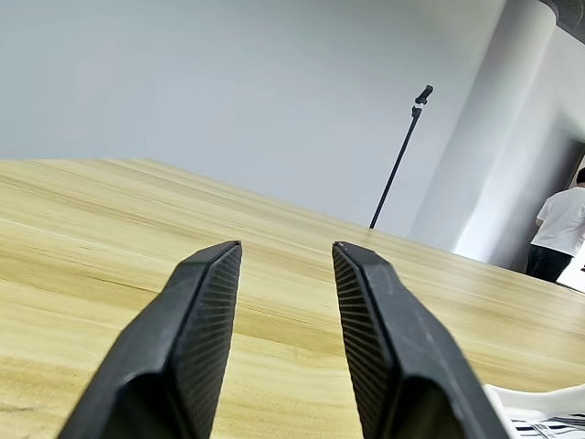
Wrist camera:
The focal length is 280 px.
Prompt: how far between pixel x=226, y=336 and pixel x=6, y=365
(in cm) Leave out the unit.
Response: 12.8

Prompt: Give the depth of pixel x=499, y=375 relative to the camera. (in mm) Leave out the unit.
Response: 265

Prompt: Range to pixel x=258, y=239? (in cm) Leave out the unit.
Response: 45.0

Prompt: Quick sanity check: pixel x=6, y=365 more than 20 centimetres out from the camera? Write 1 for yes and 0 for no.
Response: 0

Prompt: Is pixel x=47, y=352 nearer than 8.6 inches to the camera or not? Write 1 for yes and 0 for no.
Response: 1

